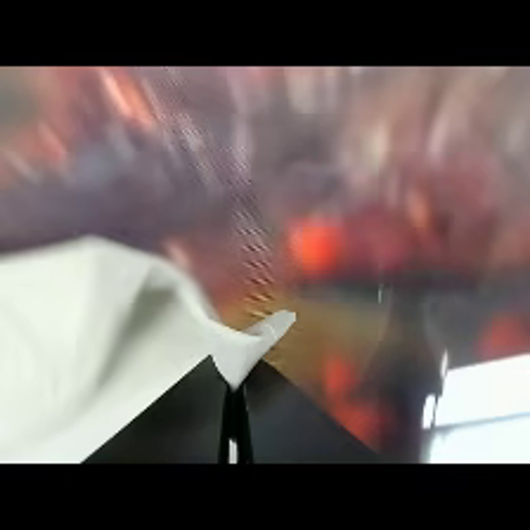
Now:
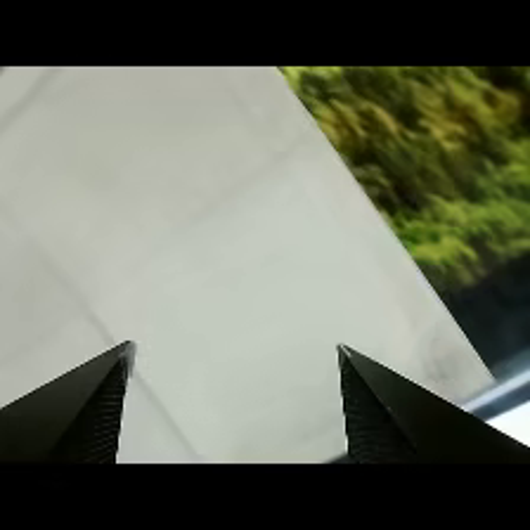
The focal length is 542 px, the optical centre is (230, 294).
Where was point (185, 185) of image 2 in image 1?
out of view
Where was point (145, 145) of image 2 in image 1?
out of view
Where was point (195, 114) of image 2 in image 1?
out of view
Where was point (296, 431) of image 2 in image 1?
out of view
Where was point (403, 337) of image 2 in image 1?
out of view
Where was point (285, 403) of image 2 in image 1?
out of view
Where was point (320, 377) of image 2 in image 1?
out of view
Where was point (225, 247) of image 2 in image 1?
out of view
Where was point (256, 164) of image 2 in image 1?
out of view
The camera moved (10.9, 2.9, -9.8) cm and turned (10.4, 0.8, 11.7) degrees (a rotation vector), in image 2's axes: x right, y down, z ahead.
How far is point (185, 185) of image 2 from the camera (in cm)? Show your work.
In image 1: out of view, so can't triangulate
Depth ≈ 26.4 cm
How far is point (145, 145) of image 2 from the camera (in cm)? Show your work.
In image 1: out of view, so can't triangulate
Depth ≈ 26.4 cm
